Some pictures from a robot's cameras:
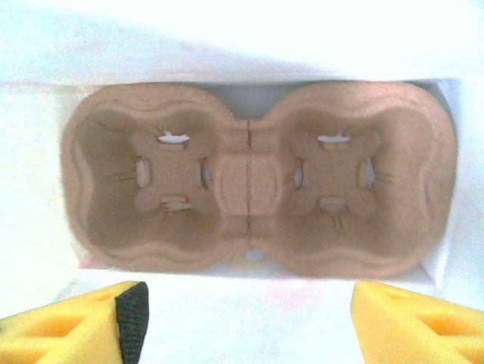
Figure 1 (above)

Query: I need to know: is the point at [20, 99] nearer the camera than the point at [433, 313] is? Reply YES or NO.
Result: NO
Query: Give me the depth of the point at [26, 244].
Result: approximately 24.5 cm
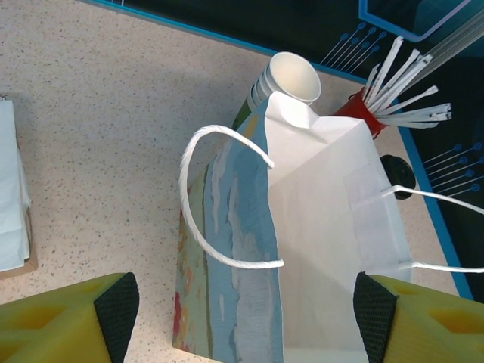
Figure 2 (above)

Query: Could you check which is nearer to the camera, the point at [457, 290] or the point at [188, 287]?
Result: the point at [188, 287]
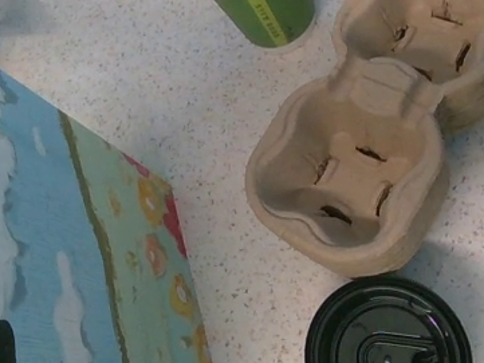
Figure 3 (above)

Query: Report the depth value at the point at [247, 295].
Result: approximately 39.3 cm
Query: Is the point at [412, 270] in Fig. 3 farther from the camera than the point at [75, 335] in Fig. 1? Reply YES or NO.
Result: YES
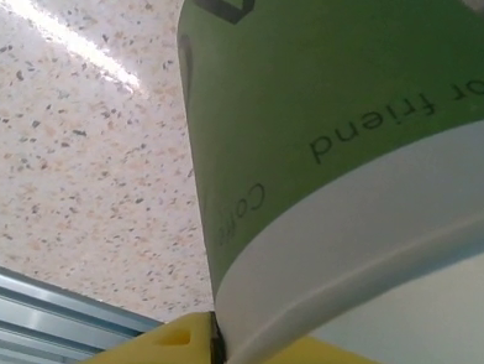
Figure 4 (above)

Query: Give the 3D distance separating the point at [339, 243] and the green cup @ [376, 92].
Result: approximately 2.4 cm
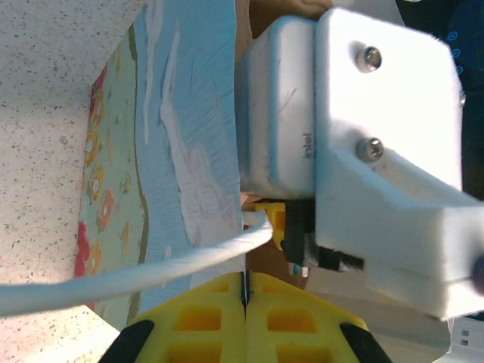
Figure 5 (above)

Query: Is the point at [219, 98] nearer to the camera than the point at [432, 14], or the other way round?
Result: the point at [219, 98]
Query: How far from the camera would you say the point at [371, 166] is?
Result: approximately 6.0 cm
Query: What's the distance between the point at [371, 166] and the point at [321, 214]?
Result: approximately 1.4 cm
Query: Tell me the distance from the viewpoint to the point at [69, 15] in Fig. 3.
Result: approximately 58.6 cm
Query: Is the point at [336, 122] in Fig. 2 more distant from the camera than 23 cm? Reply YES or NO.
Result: YES
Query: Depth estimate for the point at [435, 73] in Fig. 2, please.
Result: approximately 81.0 cm
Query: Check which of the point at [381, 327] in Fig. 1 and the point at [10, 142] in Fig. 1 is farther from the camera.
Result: the point at [10, 142] in Fig. 1
